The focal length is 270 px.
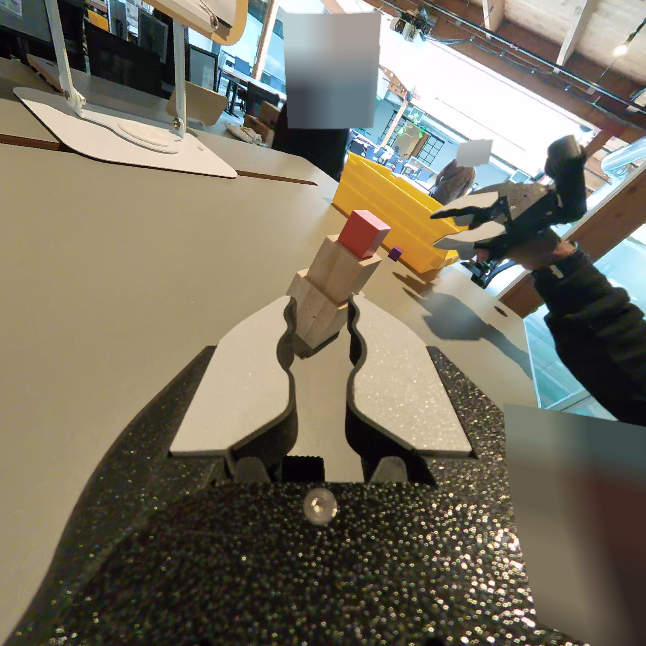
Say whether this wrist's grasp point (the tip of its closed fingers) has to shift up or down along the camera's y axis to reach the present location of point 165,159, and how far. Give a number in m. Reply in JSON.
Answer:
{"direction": "up", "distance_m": 0.213}

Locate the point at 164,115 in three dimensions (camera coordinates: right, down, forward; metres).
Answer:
(-1.020, -1.334, 1.740)

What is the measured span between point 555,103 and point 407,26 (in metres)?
2.815

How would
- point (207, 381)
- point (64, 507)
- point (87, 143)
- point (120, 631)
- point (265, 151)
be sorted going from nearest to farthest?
point (120, 631), point (207, 381), point (64, 507), point (87, 143), point (265, 151)

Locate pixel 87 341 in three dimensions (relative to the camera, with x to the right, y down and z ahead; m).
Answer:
(-0.140, 0.011, 0.161)

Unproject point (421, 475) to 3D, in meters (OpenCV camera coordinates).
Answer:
(0.023, 0.035, 0.062)

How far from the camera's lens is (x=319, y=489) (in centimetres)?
5.3

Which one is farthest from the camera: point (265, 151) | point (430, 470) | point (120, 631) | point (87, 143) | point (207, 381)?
point (265, 151)

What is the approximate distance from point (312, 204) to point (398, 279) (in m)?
0.236

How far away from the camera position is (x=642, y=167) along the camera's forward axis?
1.234 m

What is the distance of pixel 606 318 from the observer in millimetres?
365

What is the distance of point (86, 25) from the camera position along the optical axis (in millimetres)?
1572

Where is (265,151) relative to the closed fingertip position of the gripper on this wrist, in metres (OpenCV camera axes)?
(-0.141, -0.412, 0.522)

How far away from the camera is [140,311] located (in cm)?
19.1

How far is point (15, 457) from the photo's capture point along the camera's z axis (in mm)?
115

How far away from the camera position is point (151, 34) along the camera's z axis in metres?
2.608

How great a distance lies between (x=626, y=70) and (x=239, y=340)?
256.02 inches

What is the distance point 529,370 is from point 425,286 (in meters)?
0.219

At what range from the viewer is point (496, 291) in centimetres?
415.7

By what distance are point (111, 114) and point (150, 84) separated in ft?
7.572

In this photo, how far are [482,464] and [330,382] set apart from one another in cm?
17.0

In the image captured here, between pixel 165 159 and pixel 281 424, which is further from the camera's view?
pixel 165 159

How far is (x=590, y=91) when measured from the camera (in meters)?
4.115

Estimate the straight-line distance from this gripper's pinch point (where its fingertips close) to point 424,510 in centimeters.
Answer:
10.6

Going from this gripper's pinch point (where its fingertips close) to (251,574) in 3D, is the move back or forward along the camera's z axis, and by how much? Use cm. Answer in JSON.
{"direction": "back", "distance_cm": 10.2}

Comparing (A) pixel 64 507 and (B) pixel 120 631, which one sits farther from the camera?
(A) pixel 64 507

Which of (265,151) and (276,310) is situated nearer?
(276,310)
